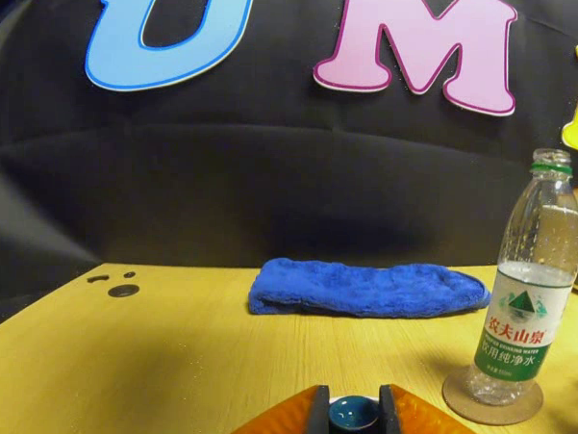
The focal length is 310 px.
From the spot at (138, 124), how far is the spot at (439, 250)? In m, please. 0.589 metres
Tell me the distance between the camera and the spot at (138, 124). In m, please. 0.447 metres
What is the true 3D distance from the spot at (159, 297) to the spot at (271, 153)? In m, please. 0.308 metres
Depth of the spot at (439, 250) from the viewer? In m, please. 0.528 metres
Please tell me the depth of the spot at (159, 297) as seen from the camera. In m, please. 0.452 metres
